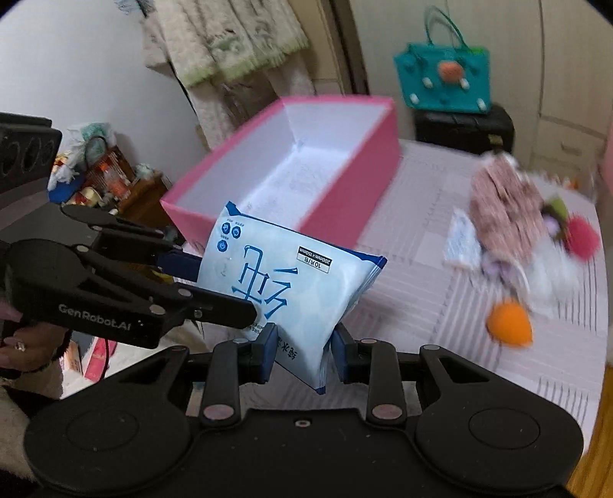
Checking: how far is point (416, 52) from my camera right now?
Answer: 61.1 cm
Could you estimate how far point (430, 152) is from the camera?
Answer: 41.1 cm
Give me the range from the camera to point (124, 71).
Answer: 93.5 cm
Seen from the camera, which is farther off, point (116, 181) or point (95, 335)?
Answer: point (116, 181)
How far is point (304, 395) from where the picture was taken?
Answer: 24.1 cm
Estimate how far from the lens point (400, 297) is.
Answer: 27.6 cm
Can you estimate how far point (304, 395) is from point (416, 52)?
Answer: 89.3 cm
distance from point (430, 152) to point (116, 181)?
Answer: 107.0 cm
